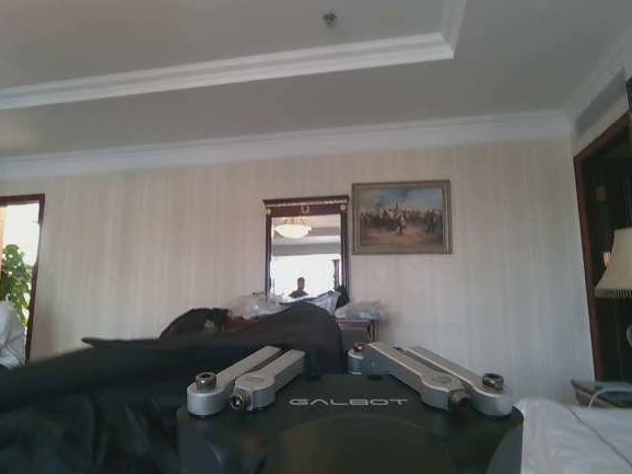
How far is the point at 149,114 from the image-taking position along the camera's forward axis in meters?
3.453

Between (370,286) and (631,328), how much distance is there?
185.5cm

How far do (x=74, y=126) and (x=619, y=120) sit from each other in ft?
13.415

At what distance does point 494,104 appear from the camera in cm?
334.4

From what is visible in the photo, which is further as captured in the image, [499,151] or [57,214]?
[57,214]

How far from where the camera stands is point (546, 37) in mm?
2509

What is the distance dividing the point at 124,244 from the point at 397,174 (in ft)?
8.626

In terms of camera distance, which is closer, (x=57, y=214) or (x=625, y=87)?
(x=625, y=87)

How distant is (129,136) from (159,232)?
919 millimetres

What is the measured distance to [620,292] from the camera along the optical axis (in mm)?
2019

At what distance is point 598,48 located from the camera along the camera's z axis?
2616mm

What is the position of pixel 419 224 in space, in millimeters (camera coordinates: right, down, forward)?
(851, -98, 3537)

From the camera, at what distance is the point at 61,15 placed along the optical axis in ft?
8.023

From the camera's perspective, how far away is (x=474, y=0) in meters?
2.185

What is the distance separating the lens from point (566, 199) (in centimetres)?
335.0

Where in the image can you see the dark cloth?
[243,339]

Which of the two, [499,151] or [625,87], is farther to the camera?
[499,151]

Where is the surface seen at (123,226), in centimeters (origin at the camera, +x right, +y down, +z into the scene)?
(-185.9, -10.5, 410.1)
